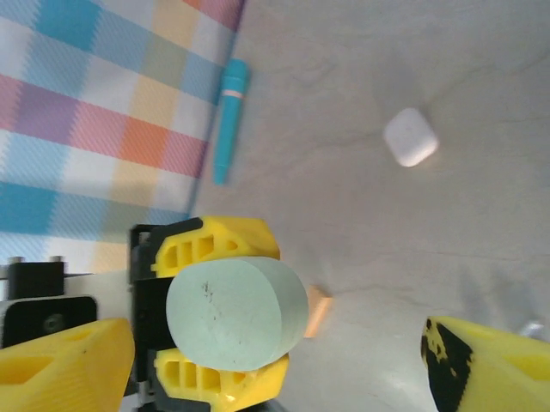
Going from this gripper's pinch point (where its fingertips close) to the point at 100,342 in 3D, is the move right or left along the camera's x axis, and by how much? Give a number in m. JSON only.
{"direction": "left", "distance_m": 0.041}

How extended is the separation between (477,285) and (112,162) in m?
0.65

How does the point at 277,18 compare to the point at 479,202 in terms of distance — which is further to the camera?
the point at 277,18

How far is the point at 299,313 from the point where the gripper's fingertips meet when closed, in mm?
28

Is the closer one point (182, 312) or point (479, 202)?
point (182, 312)

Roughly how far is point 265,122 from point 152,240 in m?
0.44

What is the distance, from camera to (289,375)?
0.44 m

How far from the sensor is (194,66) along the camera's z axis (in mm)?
739

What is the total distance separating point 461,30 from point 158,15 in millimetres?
577

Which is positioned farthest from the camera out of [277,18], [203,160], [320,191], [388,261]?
[203,160]

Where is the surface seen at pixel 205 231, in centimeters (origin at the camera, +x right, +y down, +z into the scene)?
(-2.9, 1.1, 15.0)

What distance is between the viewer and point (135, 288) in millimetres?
179

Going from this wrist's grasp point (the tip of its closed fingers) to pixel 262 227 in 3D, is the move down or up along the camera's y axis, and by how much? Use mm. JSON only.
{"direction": "up", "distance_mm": 25}

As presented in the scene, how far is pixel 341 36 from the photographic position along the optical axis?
0.47 metres

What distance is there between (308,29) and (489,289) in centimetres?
45.1

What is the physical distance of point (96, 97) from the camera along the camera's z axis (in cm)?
63.5

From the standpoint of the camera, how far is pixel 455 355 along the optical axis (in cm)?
7.7

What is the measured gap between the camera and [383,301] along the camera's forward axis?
0.35 m

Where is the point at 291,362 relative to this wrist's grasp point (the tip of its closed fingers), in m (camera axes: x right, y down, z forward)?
(0.026, 0.169, 0.347)

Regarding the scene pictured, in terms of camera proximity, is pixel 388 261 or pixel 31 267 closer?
pixel 31 267

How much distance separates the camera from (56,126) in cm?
60.5

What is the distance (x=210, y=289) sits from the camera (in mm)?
125

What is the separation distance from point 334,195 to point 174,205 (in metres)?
0.45

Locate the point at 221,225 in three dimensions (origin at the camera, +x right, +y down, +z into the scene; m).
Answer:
(-0.021, 0.008, 0.146)

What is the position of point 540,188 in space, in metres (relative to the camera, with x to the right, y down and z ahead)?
(0.216, -0.015, 0.268)

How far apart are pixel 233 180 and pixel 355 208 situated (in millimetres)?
286

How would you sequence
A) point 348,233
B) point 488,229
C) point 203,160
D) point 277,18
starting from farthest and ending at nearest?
point 203,160 → point 277,18 → point 348,233 → point 488,229
